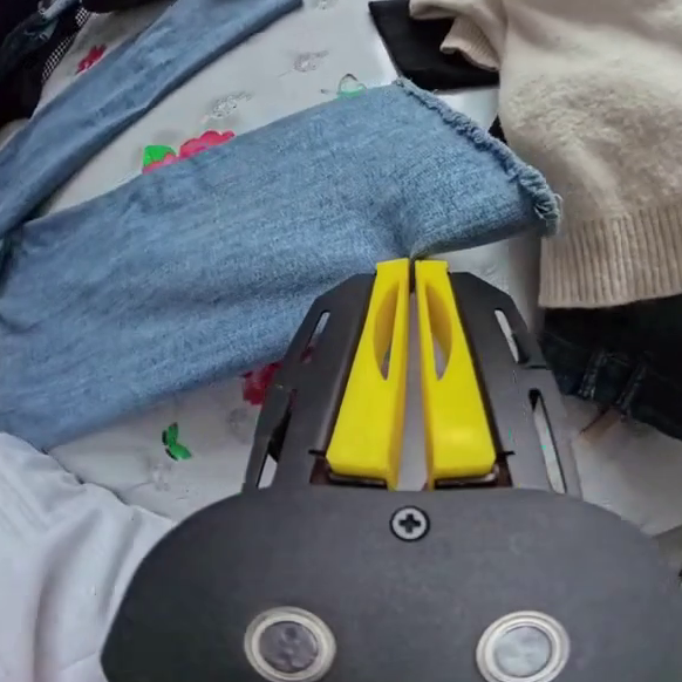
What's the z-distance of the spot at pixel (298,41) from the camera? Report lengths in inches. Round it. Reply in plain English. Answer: The range from the camera to the spot at pixel (298,41) is 12 in.
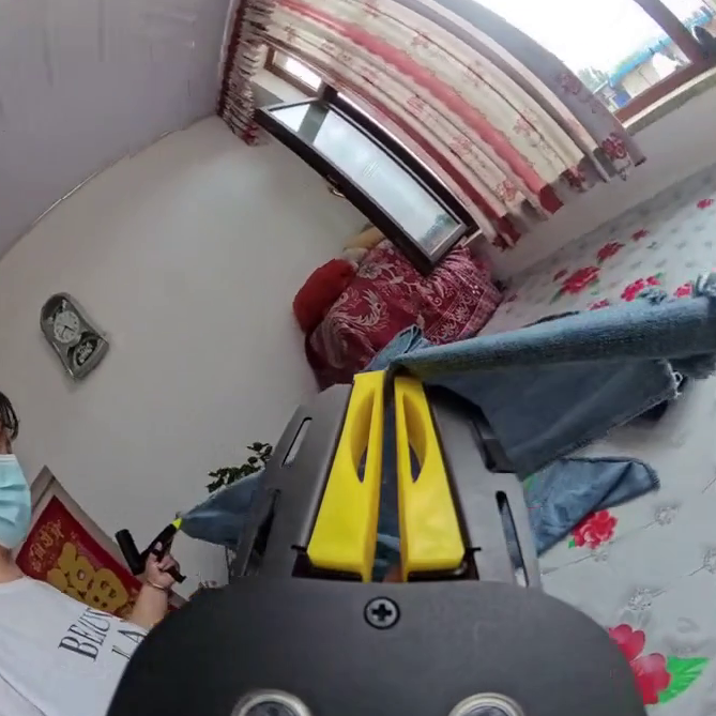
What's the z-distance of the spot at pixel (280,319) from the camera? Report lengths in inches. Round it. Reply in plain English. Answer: The range from the camera to the spot at pixel (280,319) is 64 in.
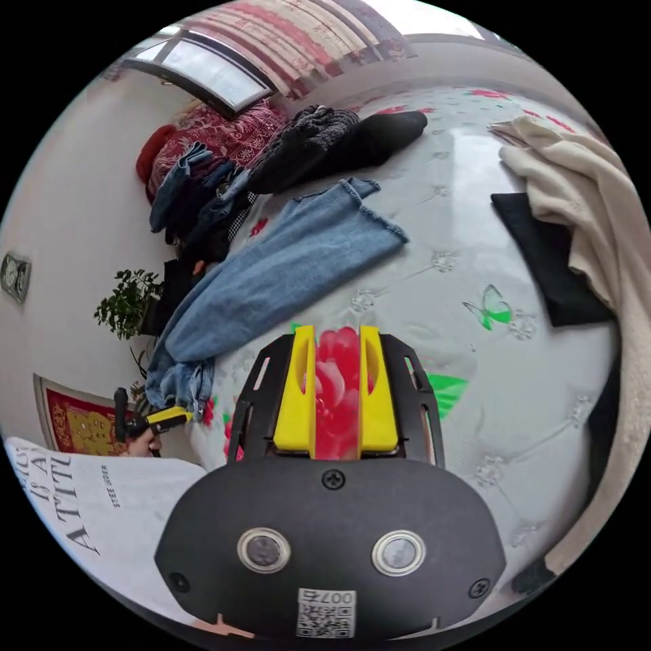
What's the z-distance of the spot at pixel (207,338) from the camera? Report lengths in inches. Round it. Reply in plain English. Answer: The range from the camera to the spot at pixel (207,338) is 14 in.
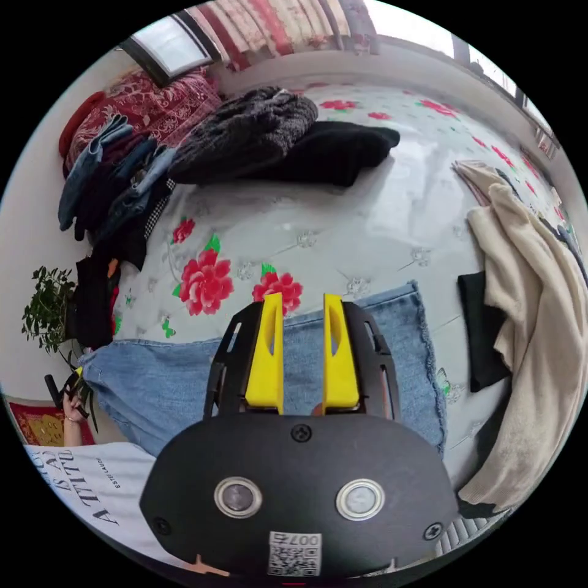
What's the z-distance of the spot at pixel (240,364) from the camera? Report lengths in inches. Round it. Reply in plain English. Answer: The range from the camera to the spot at pixel (240,364) is 3 in.
